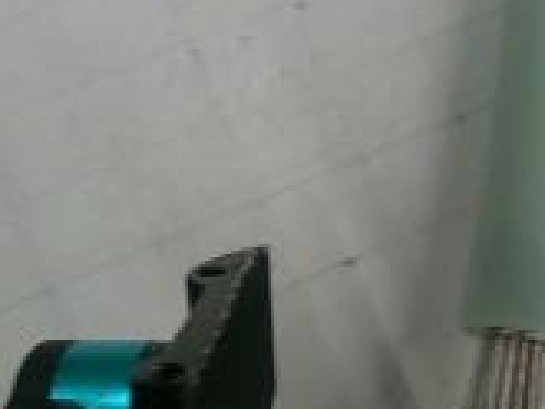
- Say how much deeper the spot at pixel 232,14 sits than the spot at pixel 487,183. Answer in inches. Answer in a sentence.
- The camera's distance to the spot at pixel 232,14 is greater than its distance to the spot at pixel 487,183 by 1.1 inches.
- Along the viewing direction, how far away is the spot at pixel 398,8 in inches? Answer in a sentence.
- The picture puts the spot at pixel 398,8 at a depth of 6.3 inches.
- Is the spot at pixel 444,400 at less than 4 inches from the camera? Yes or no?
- No
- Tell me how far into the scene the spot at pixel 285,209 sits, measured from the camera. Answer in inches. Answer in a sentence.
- From the look of it, the spot at pixel 285,209 is 5.9 inches from the camera.
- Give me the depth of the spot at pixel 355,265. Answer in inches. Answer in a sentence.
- The z-distance from the camera to the spot at pixel 355,265 is 5.8 inches.
